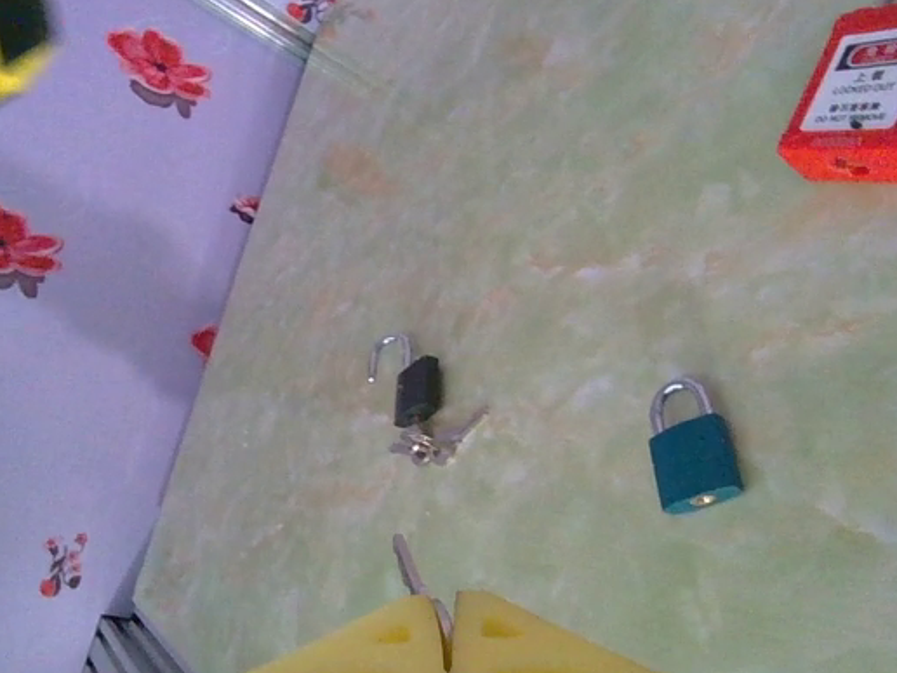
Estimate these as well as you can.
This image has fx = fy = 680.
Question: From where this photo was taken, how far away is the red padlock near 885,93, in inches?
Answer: 7.1

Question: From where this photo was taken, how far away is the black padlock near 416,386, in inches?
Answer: 13.4

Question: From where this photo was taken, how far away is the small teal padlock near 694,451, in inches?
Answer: 8.0

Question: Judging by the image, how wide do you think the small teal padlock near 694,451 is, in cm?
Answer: 2.5

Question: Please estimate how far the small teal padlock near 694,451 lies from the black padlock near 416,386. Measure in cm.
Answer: 16.2

